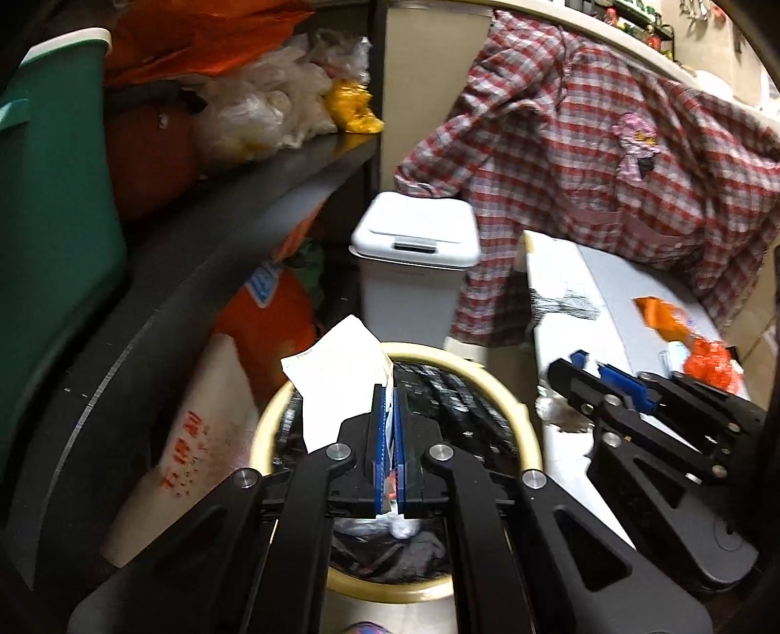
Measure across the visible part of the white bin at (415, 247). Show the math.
Real size ≈ 16.2 cm
Edge pixels: (359, 263), (463, 275)
Apparent size = √((463 − 359)² + (275 − 263)²) = 105 px
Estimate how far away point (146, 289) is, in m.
0.133
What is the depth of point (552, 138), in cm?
44.0
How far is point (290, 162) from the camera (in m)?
0.319
